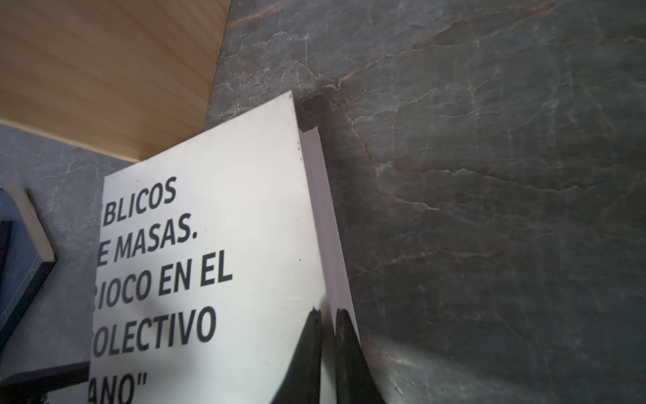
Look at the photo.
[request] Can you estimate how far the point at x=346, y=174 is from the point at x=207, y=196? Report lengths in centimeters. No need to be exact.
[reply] 9 centimeters
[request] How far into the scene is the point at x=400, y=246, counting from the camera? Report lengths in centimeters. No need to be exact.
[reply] 13 centimeters
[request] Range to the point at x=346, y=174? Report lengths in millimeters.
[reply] 151 millimeters
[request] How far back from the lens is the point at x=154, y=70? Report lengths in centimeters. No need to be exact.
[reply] 16 centimeters
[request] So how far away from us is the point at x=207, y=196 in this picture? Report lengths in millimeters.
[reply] 131 millimeters
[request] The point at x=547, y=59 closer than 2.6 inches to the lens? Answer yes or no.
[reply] no
